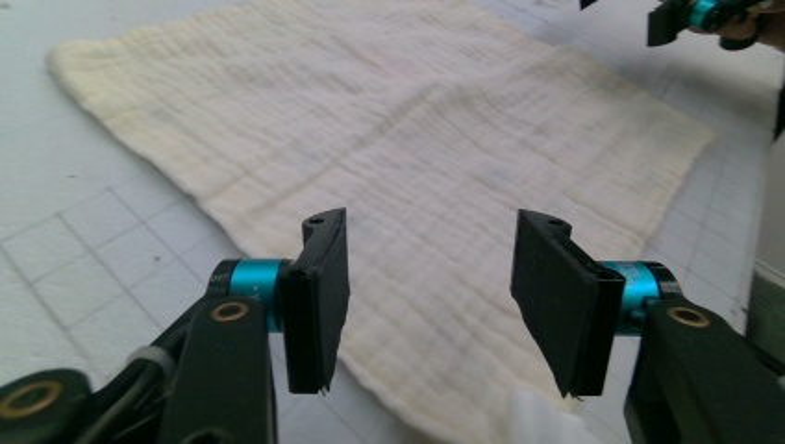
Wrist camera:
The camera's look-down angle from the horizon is 50 degrees.
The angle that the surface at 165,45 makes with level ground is 0 degrees.
